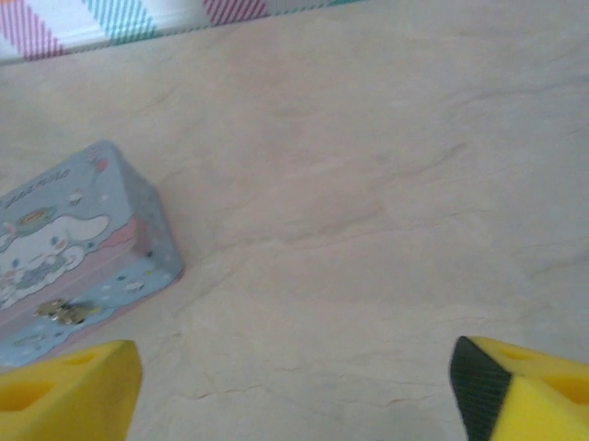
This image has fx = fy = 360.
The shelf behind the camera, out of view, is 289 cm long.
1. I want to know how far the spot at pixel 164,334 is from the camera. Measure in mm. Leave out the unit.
302
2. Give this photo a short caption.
Cartoon box on a marbled surface
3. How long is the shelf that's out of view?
The shelf is 289 cm long.
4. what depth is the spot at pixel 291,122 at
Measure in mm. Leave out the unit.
384
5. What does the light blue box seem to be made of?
It seems to be made of painted metal, like a tin.
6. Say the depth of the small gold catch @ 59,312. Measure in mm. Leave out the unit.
275
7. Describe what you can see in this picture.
A light blue box with a white long-eared cartoon character sits at the left on a beige marbled surface, with yellow gripper fingers at the bottom corners and a colourful striped edge along the top.
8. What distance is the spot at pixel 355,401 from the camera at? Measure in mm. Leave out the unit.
245
